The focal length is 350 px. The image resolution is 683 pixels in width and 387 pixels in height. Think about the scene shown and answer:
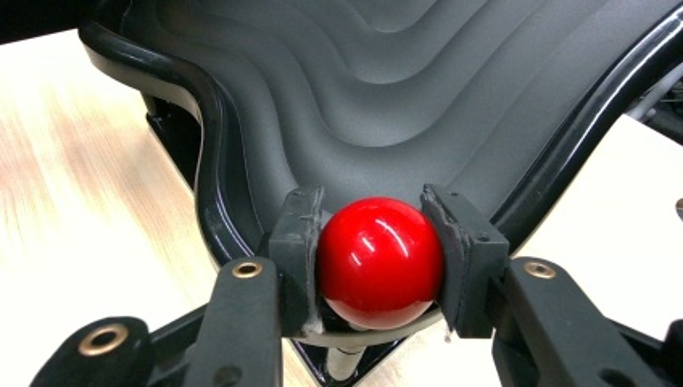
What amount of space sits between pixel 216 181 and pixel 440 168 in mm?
79

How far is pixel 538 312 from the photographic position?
0.054m

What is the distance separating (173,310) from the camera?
211mm

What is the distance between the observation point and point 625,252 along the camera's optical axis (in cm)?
26.3

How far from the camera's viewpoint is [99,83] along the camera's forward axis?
1.109ft

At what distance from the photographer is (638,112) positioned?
4.360ft

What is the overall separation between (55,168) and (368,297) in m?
0.302

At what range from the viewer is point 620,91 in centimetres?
11.8

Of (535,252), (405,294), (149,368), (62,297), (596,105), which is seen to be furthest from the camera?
(535,252)

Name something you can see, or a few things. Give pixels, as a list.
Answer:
- black ridged tray (419, 89)

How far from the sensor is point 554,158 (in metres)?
0.118

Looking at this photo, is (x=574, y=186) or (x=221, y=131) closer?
(x=221, y=131)

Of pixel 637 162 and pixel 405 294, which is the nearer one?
pixel 405 294

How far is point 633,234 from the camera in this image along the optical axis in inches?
10.77

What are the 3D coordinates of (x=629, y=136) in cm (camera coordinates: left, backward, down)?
(-29.0, -34.9, -5.7)

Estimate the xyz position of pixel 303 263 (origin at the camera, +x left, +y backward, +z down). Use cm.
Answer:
(0.8, -7.2, 1.4)

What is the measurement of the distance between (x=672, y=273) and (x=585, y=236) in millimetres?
60

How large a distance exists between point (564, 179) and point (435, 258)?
0.066 metres
